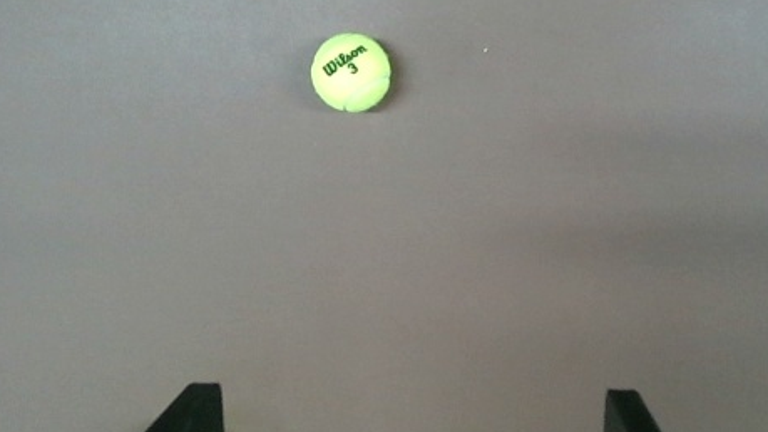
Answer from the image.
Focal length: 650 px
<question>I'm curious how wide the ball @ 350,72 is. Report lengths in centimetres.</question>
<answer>Edge to edge, the ball @ 350,72 spans 7.0 cm.</answer>
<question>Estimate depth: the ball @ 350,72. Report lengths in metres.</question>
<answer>The ball @ 350,72 is at a depth of 0.549 m.</answer>
